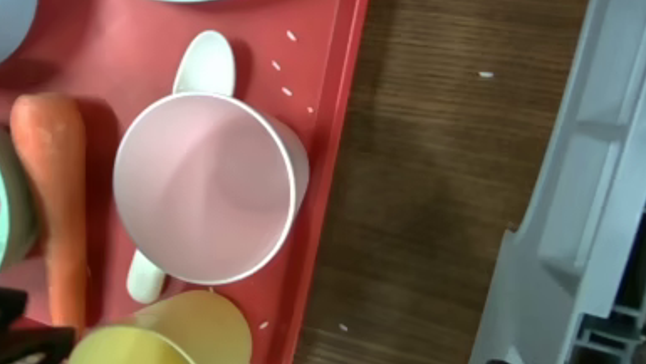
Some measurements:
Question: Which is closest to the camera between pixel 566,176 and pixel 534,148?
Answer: pixel 566,176

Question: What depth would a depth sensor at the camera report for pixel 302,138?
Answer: 28.2 centimeters

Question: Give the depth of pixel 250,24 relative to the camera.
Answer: 28.0 centimeters

